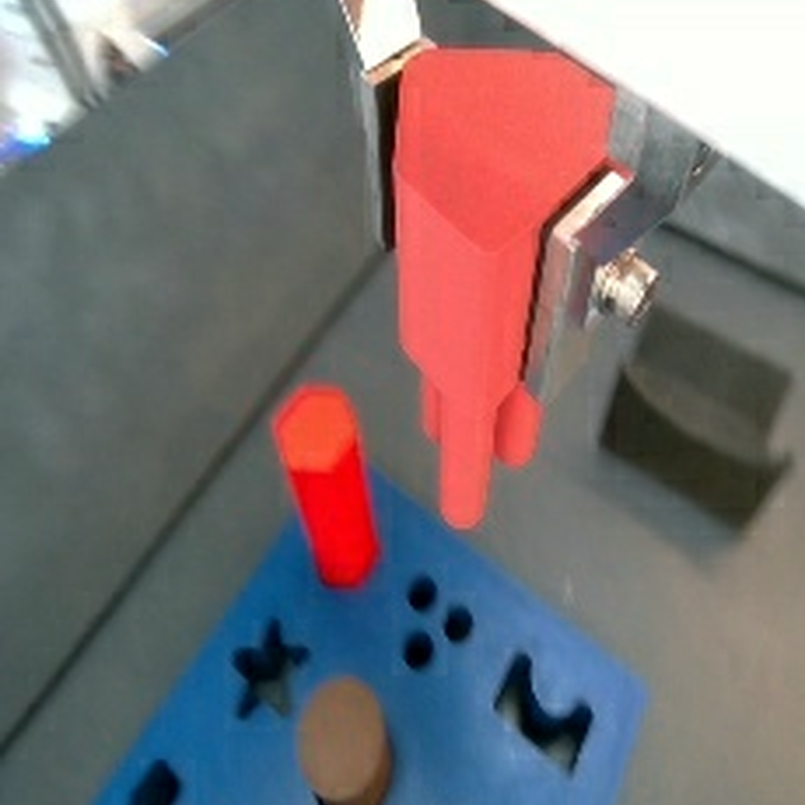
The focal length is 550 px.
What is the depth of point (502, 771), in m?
0.29
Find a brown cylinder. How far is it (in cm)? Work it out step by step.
Location: (344, 740)
Opposite edges: (299, 750), (390, 750)
Apparent size = 390 - 299 = 91 px
Physical size ≈ 4.2 cm
Distance from the camera = focal length · physical size / apparent size = 550 · 4.2 / 91 = 25.4 cm
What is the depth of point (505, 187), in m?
0.13
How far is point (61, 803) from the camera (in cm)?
33.3
